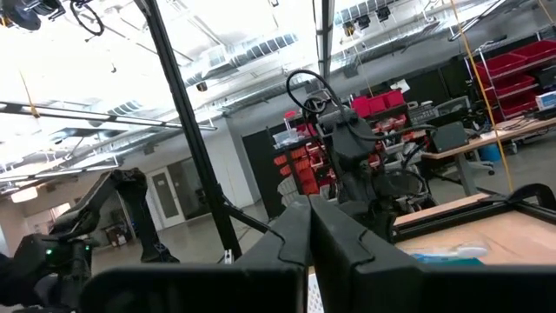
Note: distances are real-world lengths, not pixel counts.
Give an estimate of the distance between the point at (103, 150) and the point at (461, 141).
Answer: Somewhere around 5.43 metres.
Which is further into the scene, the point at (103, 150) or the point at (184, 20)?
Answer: The point at (103, 150) is the farther one.
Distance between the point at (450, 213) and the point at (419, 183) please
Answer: It comes to 0.41 metres.
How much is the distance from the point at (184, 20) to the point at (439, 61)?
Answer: ~4.07 metres
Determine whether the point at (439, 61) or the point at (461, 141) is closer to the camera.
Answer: Looks like the point at (461, 141).
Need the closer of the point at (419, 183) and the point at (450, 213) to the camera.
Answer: The point at (419, 183), it seems.
